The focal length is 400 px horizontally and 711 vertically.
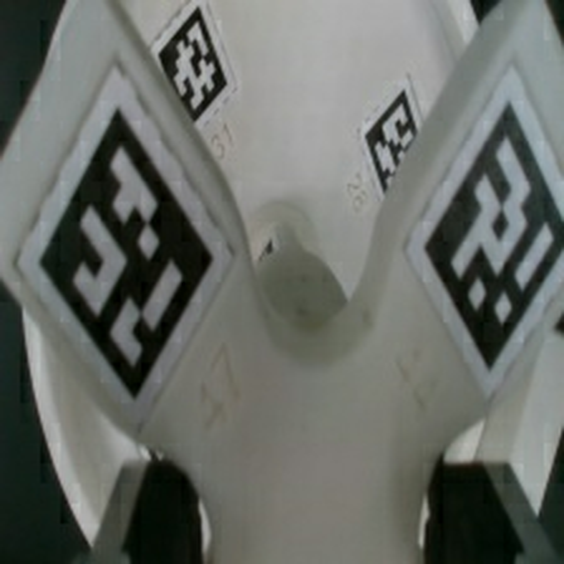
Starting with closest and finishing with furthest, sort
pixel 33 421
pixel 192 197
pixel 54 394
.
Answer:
pixel 192 197, pixel 54 394, pixel 33 421

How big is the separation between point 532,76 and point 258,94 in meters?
0.121

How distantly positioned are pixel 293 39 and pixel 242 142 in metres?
0.032

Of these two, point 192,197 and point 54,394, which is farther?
point 54,394

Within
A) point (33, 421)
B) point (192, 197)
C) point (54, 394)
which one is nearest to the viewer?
point (192, 197)

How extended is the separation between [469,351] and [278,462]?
35 millimetres

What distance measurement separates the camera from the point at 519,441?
0.177 m

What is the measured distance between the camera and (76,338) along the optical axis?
0.062 m

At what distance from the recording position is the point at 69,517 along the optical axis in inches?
7.28

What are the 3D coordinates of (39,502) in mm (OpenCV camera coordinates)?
(-113, 58, 182)

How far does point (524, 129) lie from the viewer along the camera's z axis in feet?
0.202

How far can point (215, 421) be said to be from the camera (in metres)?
0.069

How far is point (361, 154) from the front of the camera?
174mm

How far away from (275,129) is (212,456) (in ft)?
0.362

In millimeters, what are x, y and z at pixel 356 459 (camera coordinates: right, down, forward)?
(13, 19, 73)

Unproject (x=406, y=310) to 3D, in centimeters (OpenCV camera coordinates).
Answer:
(2.0, 0.3, 6.7)

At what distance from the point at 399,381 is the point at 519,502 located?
28 millimetres

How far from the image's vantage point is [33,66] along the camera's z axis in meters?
0.158

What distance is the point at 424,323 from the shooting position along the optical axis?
0.219 feet

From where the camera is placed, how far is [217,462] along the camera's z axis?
7.1 centimetres

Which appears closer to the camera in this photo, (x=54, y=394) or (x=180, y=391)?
(x=180, y=391)

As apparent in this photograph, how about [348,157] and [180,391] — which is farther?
[348,157]
